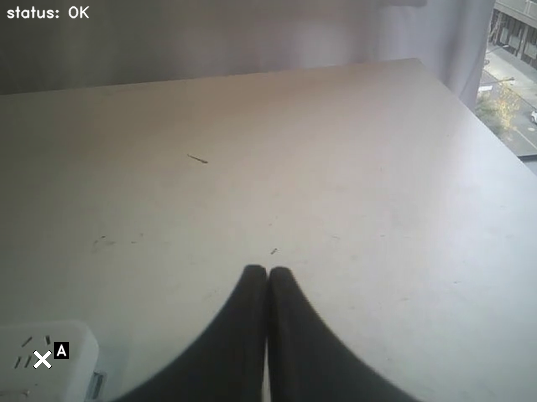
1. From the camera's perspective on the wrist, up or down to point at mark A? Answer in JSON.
{"value": "down"}
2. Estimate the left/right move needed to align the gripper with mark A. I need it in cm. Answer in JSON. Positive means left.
{"left_cm": 13.3}
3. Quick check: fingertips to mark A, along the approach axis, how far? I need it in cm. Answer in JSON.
{"value_cm": 9.7}
